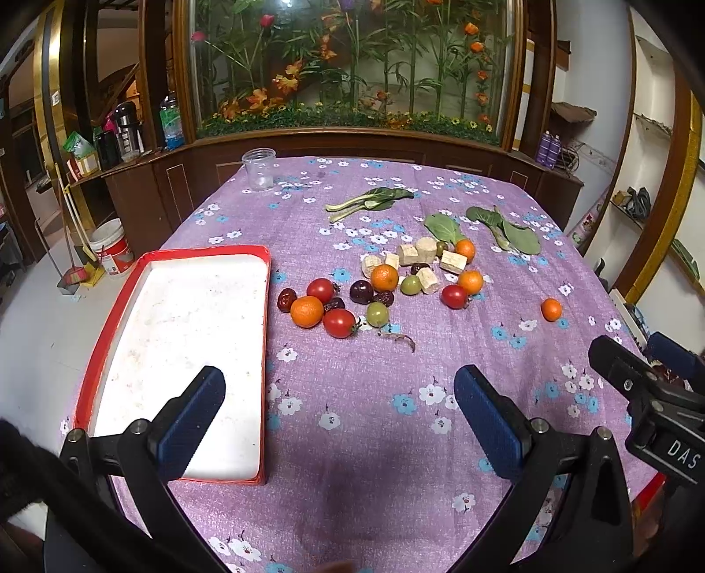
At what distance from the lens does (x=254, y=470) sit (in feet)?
0.600

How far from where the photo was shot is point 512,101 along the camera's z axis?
1015 mm

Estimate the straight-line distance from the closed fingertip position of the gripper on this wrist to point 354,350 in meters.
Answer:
0.154

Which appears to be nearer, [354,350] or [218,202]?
[354,350]

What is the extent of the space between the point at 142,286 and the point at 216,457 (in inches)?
10.75

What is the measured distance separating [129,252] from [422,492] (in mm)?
2082

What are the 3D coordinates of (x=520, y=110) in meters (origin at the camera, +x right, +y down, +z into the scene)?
(1.129, -1.105, 1.128)

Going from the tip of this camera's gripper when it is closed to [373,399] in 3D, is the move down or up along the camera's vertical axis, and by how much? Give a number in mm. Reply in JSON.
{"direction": "down", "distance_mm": 69}

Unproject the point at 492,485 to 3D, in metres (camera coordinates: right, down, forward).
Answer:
(0.138, 0.176, 0.166)

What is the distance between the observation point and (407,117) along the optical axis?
1.207m

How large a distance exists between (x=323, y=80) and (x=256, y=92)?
1.139ft

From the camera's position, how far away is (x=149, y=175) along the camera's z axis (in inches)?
44.50

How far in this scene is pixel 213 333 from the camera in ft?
0.927

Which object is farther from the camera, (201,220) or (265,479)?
(201,220)

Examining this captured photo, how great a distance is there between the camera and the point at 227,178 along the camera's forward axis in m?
1.363

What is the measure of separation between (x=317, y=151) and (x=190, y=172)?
74.8 cm

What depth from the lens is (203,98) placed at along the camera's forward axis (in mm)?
1095

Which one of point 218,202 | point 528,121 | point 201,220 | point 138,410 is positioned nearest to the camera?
point 138,410

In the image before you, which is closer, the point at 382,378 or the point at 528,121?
the point at 382,378

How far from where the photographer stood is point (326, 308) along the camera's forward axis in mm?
308

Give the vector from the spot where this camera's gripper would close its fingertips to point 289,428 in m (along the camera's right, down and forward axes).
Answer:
(-0.043, 0.089, 0.086)

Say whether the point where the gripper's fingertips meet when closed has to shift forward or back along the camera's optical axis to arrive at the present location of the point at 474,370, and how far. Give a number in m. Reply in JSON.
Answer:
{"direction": "back", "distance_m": 0.034}

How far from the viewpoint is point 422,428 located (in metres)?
0.217

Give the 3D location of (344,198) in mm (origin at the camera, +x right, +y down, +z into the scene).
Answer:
(12, -188, 544)

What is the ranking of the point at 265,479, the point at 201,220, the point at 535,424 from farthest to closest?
the point at 201,220 > the point at 265,479 > the point at 535,424

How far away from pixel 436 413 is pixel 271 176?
57.0 centimetres

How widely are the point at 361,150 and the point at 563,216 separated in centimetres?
139.3
